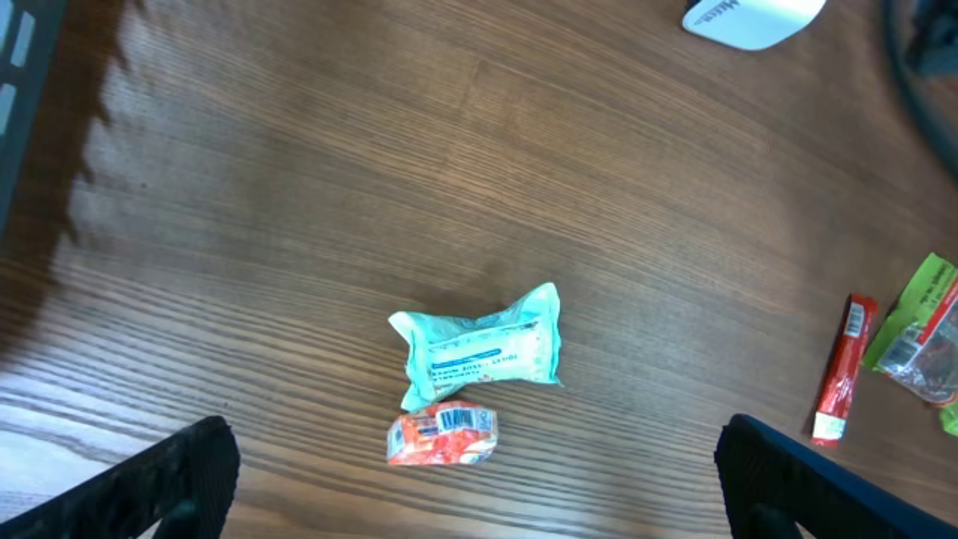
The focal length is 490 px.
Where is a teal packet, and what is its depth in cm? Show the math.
Position in the image: (497, 346)
Endpoints: (408, 361), (558, 332)
Apparent size = sqrt((558 - 408)^2 + (361 - 332)^2) = 153 px
True size ≈ 10.8 cm
Distance from the camera = focal length * true size / apparent size = 490 * 10.8 / 153 = 34.6 cm
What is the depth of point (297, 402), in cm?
34.9
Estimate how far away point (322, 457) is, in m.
0.358
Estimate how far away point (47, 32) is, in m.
0.271
